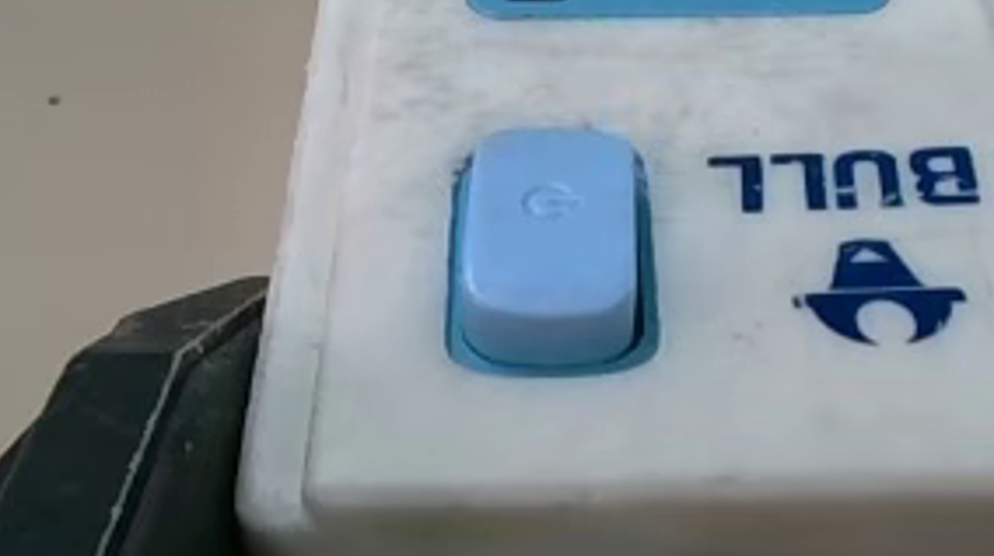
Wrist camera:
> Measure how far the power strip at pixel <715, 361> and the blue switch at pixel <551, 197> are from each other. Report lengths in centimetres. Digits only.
1.4
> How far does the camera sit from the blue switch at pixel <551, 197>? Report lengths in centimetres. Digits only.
8.1
